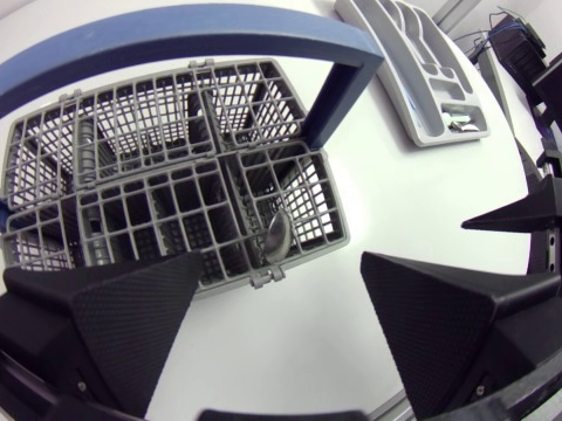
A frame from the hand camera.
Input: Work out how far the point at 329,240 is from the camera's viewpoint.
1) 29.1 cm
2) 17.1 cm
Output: 2) 17.1 cm
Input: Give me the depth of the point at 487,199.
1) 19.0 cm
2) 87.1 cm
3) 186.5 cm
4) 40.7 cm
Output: 4) 40.7 cm
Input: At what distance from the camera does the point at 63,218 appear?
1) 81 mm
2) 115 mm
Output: 2) 115 mm
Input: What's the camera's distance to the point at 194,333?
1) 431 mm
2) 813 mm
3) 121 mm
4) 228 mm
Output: 4) 228 mm
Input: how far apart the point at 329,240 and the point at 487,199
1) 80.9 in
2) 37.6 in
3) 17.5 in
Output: 3) 17.5 in
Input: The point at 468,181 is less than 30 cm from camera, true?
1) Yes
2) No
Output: 2) No
